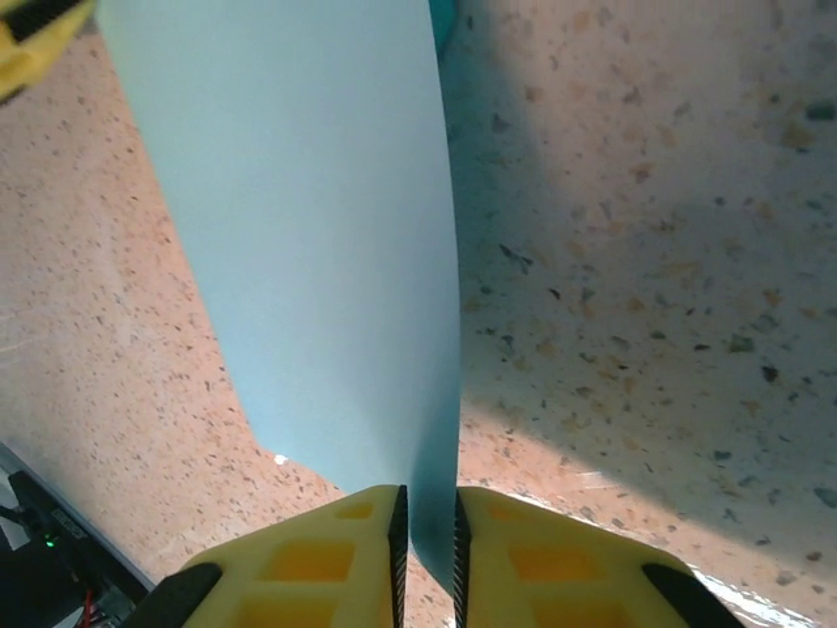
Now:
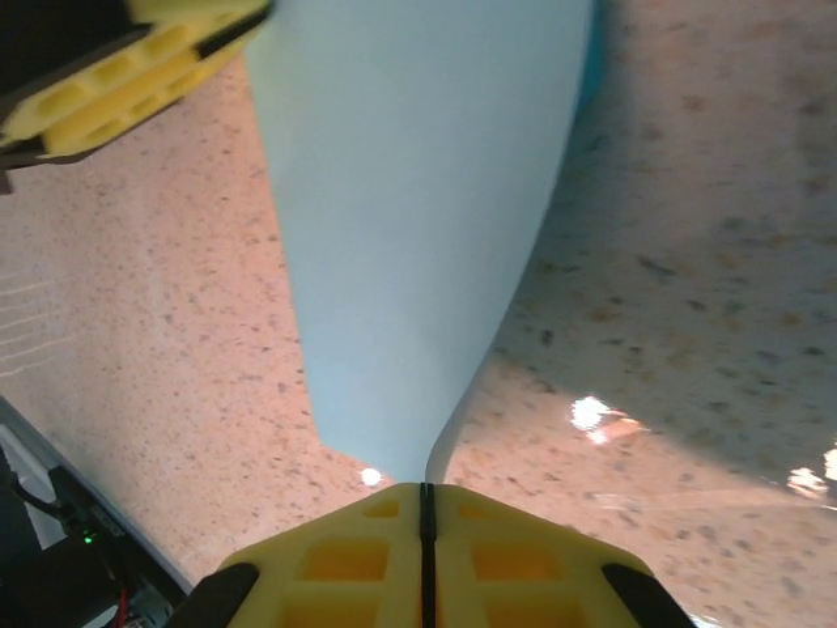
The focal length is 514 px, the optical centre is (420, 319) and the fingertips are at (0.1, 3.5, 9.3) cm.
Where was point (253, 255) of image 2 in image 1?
[166, 254]
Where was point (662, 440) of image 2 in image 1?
[539, 425]
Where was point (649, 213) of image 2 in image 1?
[505, 204]
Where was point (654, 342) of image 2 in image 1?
[522, 330]
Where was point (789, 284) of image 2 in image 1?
[630, 270]
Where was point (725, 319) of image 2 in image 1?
[580, 306]
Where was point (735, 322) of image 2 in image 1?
[589, 309]
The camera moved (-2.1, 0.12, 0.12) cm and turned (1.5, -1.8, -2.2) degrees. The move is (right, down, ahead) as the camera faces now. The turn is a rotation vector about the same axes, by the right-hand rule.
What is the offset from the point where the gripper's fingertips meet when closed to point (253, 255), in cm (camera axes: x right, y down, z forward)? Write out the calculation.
Match in image 1: (166, 254)
Lens distortion: small
Corrected for the turn = (166, 254) rotated by (-1.5, 1.8, 2.2) degrees = (189, 259)
Disparity in x = 189 - 253 = -64 px
Pixels from centre = 189 - 420 = -231 px
Depth = (focal length · move right - pixels from centre · move ahead) / disparity = (514 · (-2.1) - (-231) · 0.12) / (-64) = (-1079.4 - (-27.72)) / (-64) = -1051.68 / (-64) = 16.4 cm
Right of the camera = (x - centre x) · depth / focal length = (253 - 420) · 16.4 / 514 = -5.3 cm
Down from the camera = (y - centre y) · depth / focal length = (255 - 319) · 16.4 / 514 = -2.0 cm
Offset = (right, down, depth) - fingertips = (-5.3, -2.0, 16.4) - (0.1, 3.5, 9.3) = (-5.4, -5.5, 7.1) cm
Between the fingers? no
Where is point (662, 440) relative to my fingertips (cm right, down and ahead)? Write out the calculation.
Match in image 1: (539, 425)
Lens distortion: small
Corrected for the turn = (539, 425) rotated by (-1.5, 1.8, 2.2) degrees = (552, 445)
Disparity in x = 552 - 662 = -110 px
Pixels from centre = 552 - 420 = 132 px
Depth = (focal length · move right - pixels from centre · move ahead) / disparity = (514 · (-2.1) - 132 · 0.12) / (-110) = (-1079.4 - 15.84) / (-110) = -1095.24 / (-110) = 10.0 cm
Right of the camera = (x - centre x) · depth / focal length = (662 - 420) · 10.0 / 514 = 4.7 cm
Down from the camera = (y - centre y) · depth / focal length = (440 - 319) · 10.0 / 514 = 2.4 cm
Offset = (right, down, depth) - fingertips = (4.7, 2.4, 10.0) - (0.1, 3.5, 9.3) = (4.6, -1.1, 0.7) cm
Between the fingers? maybe
